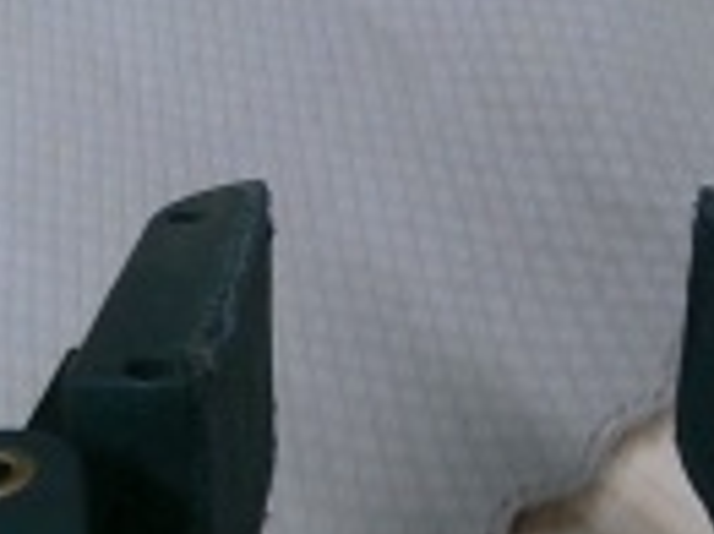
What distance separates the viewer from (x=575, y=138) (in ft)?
0.490

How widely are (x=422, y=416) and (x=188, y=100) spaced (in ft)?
0.188

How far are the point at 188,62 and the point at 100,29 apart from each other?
0.016 metres

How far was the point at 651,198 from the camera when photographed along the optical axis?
143mm

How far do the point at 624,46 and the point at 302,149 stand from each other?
1.75 inches

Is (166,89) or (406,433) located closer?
(406,433)

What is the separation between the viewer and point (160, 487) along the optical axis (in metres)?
0.070

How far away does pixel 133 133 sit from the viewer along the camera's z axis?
0.162m

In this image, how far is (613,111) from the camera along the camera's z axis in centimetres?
15.0

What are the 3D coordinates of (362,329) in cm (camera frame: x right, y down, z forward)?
(0.1, 0.7, 14.2)

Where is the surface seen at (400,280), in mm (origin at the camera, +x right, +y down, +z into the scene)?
(5, 2, 144)

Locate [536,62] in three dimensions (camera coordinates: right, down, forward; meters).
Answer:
(0.024, -0.027, 0.156)

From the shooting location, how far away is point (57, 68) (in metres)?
0.170

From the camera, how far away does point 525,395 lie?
13.4 cm

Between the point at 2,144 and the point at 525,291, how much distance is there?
0.076m

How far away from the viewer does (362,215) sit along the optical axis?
5.87 inches

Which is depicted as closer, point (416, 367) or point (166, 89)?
point (416, 367)

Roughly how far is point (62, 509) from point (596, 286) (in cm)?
8.8

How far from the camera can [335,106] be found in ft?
0.519
